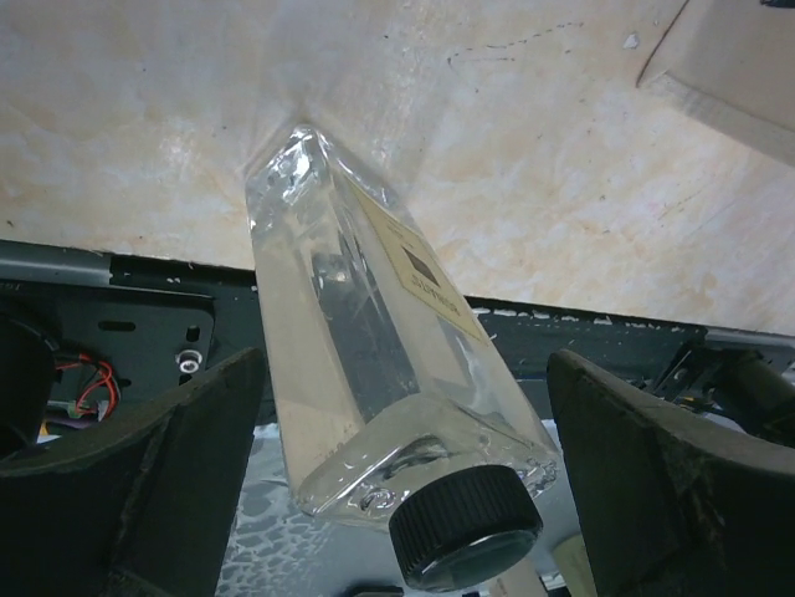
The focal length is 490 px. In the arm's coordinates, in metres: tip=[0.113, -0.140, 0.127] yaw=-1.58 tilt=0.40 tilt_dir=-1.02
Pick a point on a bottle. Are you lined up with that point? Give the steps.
Bottle: pixel (354, 323)
Going straight down, the gripper lands at: (406, 361)
Gap right in the picture ~ -0.015 m
Gap up in the picture ~ 0.022 m
Picture right, in the arm's axes = (cos(yaw), sin(yaw)) = (cos(-1.58), sin(-1.58)) = (-0.009, -1.000)
Picture up, in the arm's axes = (-sin(yaw), cos(yaw)) = (1.000, -0.009)
Move = gap right * picture right + gap up * picture up = -0.015 * (-0.009, -1.000) + 0.022 * (1.000, -0.009) = (0.022, 0.015) m
Goal = tip + move = (0.113, -0.140) + (0.022, 0.015) = (0.135, -0.125) m
Distance to move = sqrt(0.022**2 + 0.015**2) = 0.027 m
Lined up (within 0.02 m)? 0.027 >= 0.02, so no
